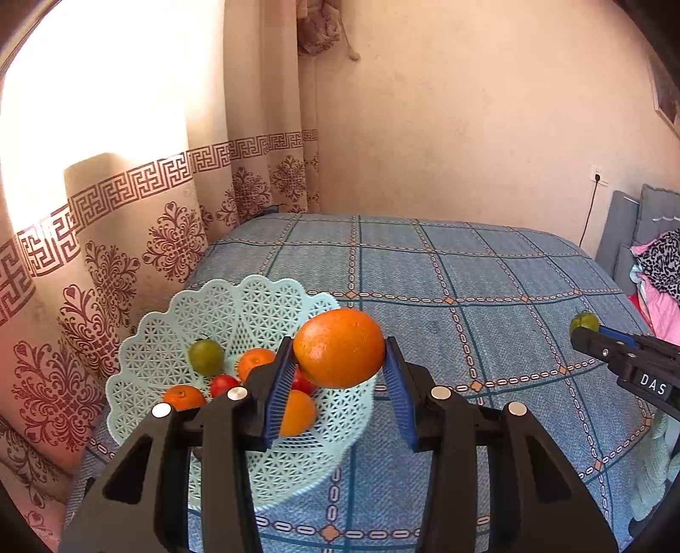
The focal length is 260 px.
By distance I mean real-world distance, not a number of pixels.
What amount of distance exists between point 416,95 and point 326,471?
120.0cm

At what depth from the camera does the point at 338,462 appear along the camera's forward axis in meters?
0.117

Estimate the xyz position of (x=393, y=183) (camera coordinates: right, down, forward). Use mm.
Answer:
(248, -421, 1088)

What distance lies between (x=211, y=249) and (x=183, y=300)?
0.714 feet

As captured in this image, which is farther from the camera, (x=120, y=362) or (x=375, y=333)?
(x=120, y=362)

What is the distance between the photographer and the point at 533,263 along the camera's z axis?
0.383 metres

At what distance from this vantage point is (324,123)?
3.216 ft

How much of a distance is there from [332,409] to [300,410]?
0.028 meters

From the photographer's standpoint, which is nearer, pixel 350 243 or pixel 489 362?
pixel 489 362

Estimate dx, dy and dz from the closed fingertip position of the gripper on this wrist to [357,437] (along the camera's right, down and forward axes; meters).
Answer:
(0.012, 0.057, 0.002)

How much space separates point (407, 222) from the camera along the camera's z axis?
54.2cm

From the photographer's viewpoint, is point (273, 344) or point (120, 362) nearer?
point (120, 362)

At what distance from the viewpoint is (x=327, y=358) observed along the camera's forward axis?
10.3 centimetres

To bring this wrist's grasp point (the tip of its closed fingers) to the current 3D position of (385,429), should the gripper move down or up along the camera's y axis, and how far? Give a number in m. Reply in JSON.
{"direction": "down", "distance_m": 0.085}

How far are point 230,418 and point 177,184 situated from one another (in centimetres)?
38.3

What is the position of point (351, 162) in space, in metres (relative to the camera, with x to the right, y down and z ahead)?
(0.061, -0.509, 1.063)

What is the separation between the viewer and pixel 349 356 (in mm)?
104

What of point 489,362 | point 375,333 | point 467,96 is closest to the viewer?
point 375,333

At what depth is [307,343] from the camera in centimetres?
10.6

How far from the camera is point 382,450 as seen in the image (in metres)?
0.167

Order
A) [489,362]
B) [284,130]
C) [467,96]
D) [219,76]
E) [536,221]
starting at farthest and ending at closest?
[536,221]
[467,96]
[284,130]
[219,76]
[489,362]

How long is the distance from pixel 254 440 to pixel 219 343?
203 mm

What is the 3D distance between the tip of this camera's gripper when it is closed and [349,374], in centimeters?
2.7

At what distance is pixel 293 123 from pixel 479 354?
2.434 ft

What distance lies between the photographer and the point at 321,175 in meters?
1.110

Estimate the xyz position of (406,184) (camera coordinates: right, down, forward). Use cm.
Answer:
(30.4, -41.9, 107.8)

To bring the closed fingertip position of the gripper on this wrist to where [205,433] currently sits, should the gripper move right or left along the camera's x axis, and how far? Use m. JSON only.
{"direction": "left", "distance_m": 0.037}
